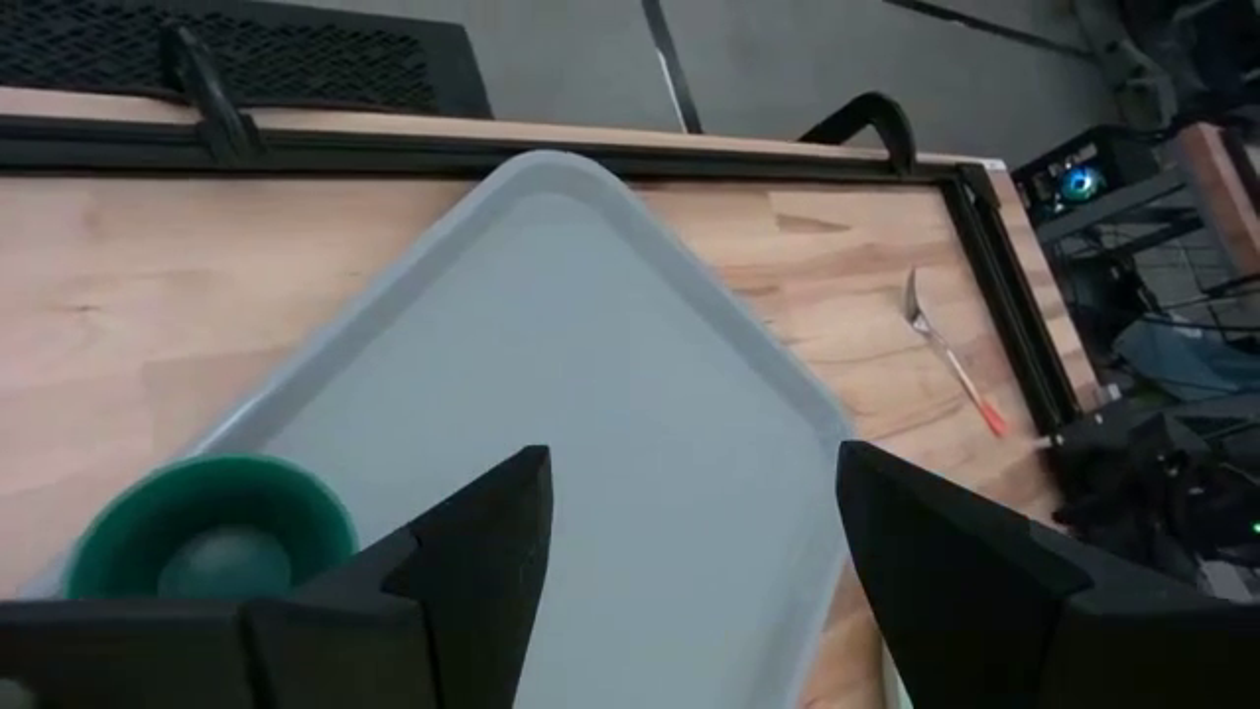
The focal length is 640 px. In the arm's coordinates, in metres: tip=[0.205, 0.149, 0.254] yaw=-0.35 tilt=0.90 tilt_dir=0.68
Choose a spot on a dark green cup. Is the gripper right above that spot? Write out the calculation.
Dark green cup: at (229, 528)
Going straight down, the gripper lands at: (366, 570)
Gap right in the picture: about -0.063 m
Gap up in the picture: about 0.014 m
Picture right, in the arm's axes = (cos(yaw), sin(yaw)) = (cos(-0.35), sin(-0.35)) = (0.939, -0.343)
Picture up, in the arm's axes = (-sin(yaw), cos(yaw)) = (0.343, 0.939)
Move = gap right * picture right + gap up * picture up = -0.063 * (0.939, -0.343) + 0.014 * (0.343, 0.939) = (-0.054, 0.035) m
Target = tip + move = (0.205, 0.149) + (-0.054, 0.035) = (0.151, 0.184) m
Distance to move = sqrt((-0.054)^2 + 0.035^2) = 0.064 m
Lined up (within 0.02 m)? 0.064 >= 0.02, so no
